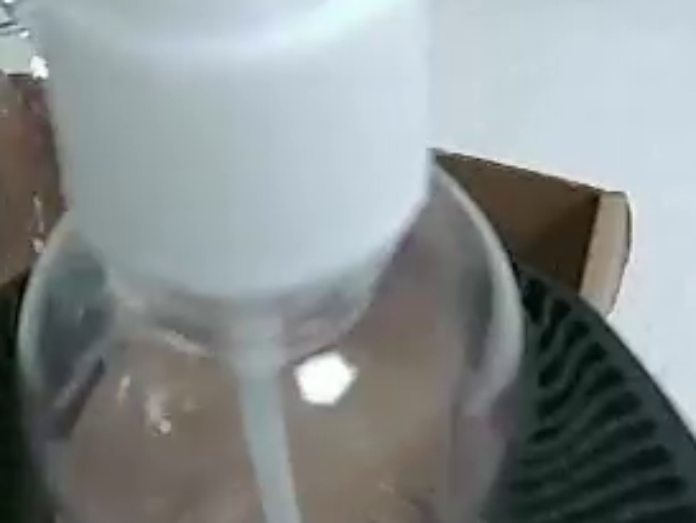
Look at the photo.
Question: In terms of depth, which comes first from the camera: the spot at (146, 450) or the spot at (490, 118)?
Answer: The spot at (146, 450)

Question: Range to the spot at (653, 335) (centimetres)? No need to be exact. Say it as you would aloud.
Answer: Twenty-seven centimetres

Question: Find the depth of the spot at (307, 455). (Unit: centimetres) No need to be exact. Say it as you would aloud.
Answer: Ten centimetres

Question: whether the spot at (608, 210) is farther from the viewer than the spot at (605, 516)
Yes or no?
Answer: Yes

Question: Camera distance of the spot at (192, 468) (centimetres)? No need to be exact. Say it as you would aloud.
Answer: Ten centimetres

Question: need distance the spot at (307, 455) to the spot at (653, 335)
(Unit: centimetres) No need to be exact. Say it as you would aloud.
Answer: Nineteen centimetres

